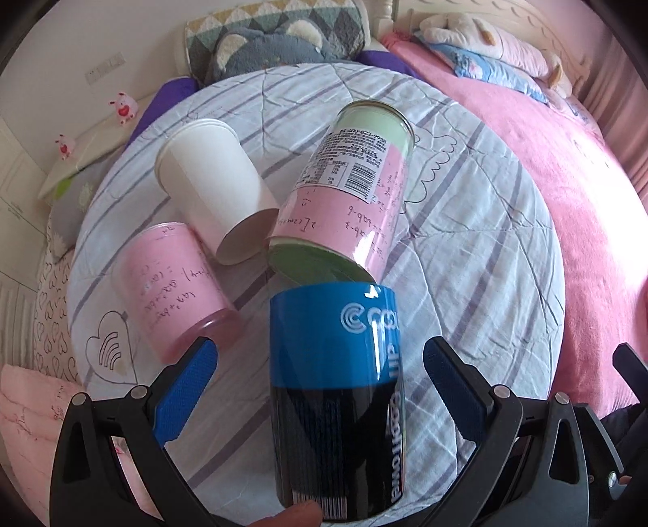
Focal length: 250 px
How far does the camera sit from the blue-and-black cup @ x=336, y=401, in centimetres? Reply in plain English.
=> Along the camera's viewing axis, the blue-and-black cup @ x=336, y=401 is 8.3 cm out.
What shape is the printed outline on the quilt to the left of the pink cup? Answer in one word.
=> Heart
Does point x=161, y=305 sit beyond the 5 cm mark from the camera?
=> yes
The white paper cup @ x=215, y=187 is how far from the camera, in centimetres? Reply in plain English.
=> Seen from the camera, the white paper cup @ x=215, y=187 lies at a depth of 13.4 cm.
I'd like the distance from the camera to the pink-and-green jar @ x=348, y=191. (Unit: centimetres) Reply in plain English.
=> The camera depth at the pink-and-green jar @ x=348, y=191 is 11.6 cm.
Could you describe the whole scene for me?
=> A gripper with blue pads reaches over a round surface covered in pale, striped quilted fabric, where a white cup, a pink cup, a pink-and-green container and a blue-and-black container are lying. Around it is a bedroom with a bed covered in pink on the right and soft, cushion-like items at the back. A fingertip is just visible at the bottom edge.
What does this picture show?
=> It shows a gripper above several cups and cylindrical containers lying on a quilted round surface in a bedroom.
